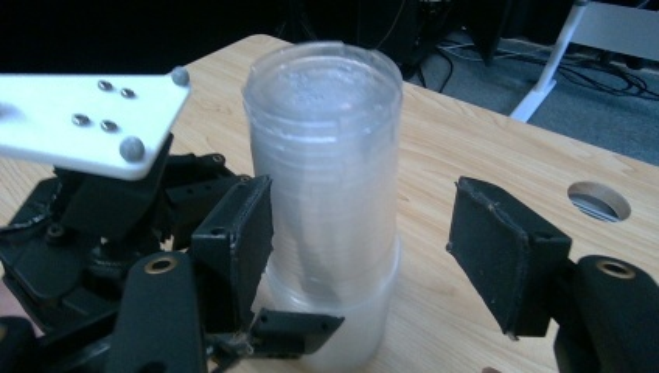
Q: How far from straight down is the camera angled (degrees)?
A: 44
